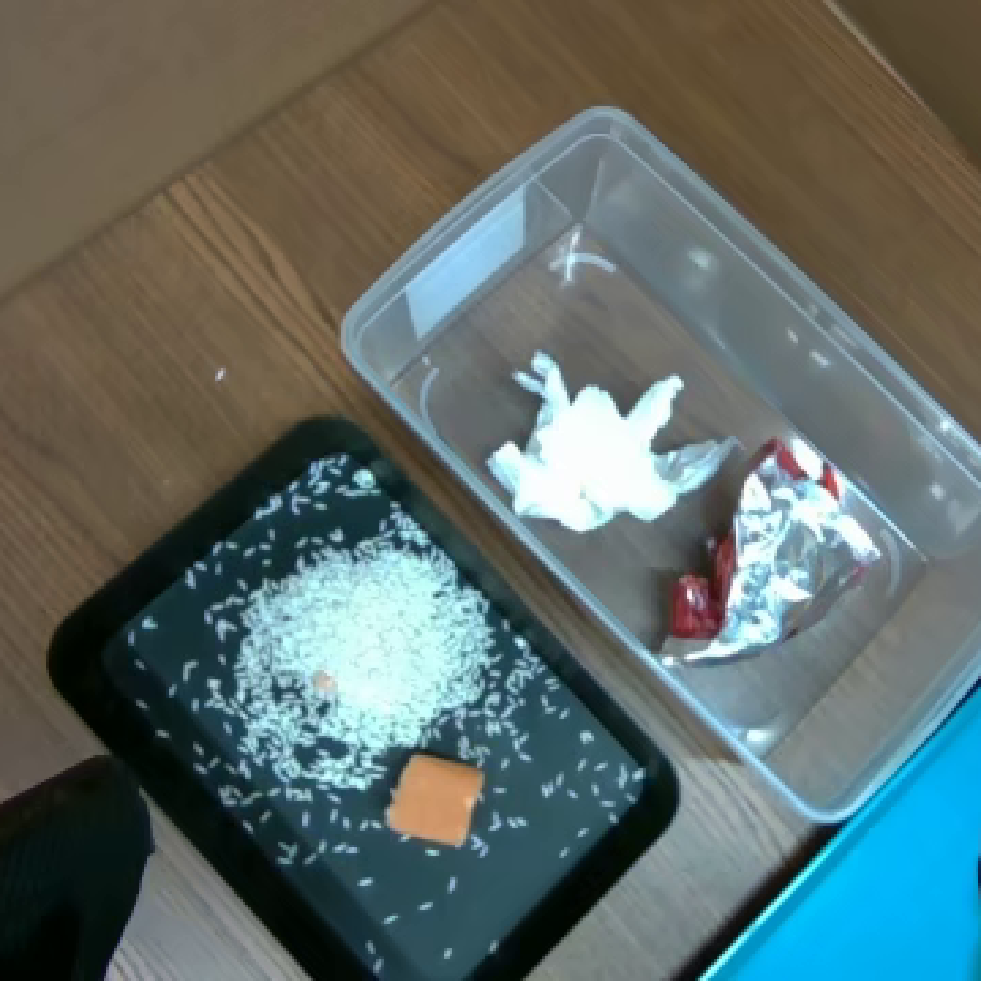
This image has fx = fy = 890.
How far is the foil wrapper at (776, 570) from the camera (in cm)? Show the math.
True span: about 12.1 cm
Edge pixels: (720, 661), (838, 474)
Span in pixels = sqrt((838 - 720)^2 + (661 - 474)^2) = 221 px
Depth = focal length * true span / span in pixels = 890 * 12.1 / 221 = 48.7 cm
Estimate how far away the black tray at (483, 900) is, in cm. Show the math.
True span: about 19.6 cm
Edge pixels: (217, 867), (513, 597)
Span in pixels = sqrt((513 - 217)^2 + (867 - 597)^2) = 401 px
Depth = focal length * true span / span in pixels = 890 * 19.6 / 401 = 43.5 cm
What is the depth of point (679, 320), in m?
0.519
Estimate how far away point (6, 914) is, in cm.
7.3
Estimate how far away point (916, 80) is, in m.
0.575
